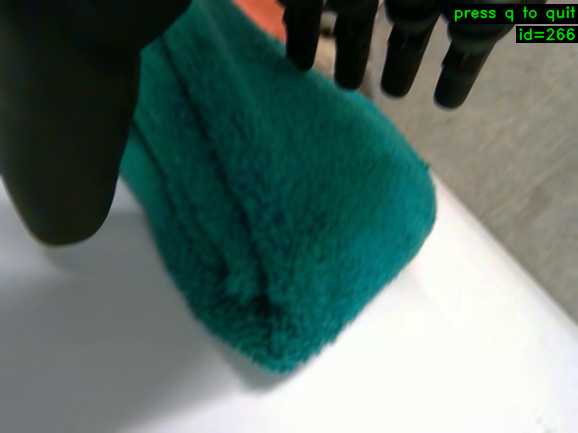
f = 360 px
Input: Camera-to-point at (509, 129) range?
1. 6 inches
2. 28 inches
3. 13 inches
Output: 2
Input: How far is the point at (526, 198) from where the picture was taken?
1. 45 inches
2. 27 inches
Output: 2
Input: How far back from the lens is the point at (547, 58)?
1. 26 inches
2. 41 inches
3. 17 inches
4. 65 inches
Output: 1
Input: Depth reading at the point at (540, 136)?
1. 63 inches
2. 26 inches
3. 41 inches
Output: 2
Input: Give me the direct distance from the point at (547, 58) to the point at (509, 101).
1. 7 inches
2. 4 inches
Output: 2
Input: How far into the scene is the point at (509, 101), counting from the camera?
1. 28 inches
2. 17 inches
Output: 1
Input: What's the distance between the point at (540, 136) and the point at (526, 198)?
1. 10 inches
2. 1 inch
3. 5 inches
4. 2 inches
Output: 3
